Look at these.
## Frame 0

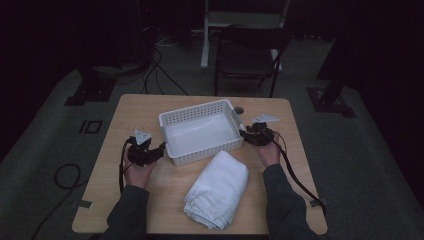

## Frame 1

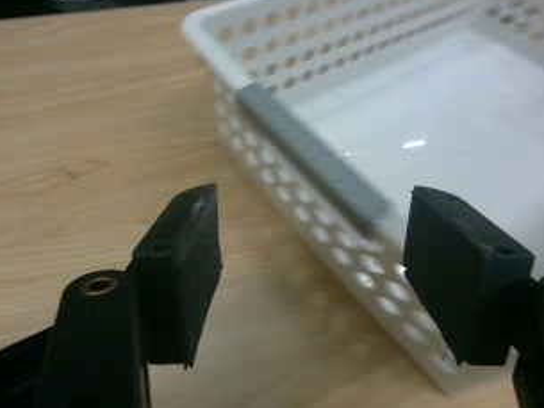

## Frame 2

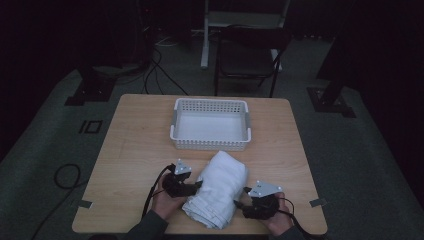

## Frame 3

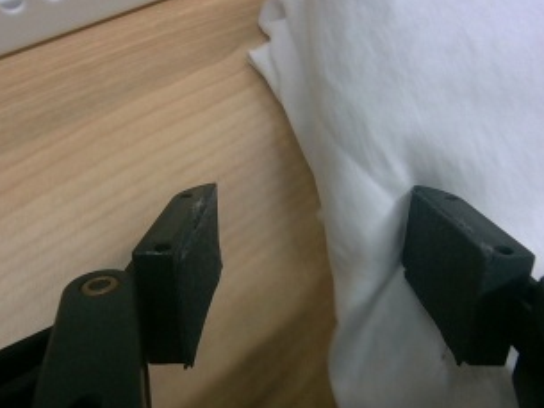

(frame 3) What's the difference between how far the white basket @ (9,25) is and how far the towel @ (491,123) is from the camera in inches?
The white basket @ (9,25) is 1.8 inches farther back.
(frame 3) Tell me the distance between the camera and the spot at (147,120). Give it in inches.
It's about 5.9 inches away.
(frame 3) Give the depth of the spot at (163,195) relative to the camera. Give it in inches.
The camera is 5.4 inches from the spot at (163,195).
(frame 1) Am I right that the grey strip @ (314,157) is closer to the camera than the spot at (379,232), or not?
no
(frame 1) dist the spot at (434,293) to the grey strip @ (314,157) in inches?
2.9 inches or so.
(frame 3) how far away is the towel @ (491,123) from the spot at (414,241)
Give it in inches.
I'd say 1.5 inches.
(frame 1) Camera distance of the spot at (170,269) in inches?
Estimated at 2.8 inches.
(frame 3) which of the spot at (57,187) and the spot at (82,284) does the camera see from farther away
I think the spot at (57,187).
